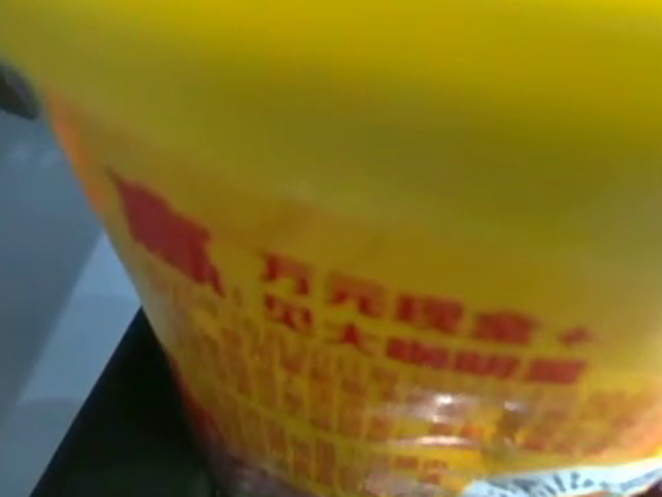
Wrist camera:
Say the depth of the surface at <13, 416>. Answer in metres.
0.251 metres

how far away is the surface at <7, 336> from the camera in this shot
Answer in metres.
0.271 metres

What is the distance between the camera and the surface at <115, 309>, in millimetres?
286 millimetres

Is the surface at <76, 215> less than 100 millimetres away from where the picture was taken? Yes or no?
No

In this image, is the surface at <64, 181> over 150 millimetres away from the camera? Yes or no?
Yes

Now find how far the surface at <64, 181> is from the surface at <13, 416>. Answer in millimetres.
121 millimetres

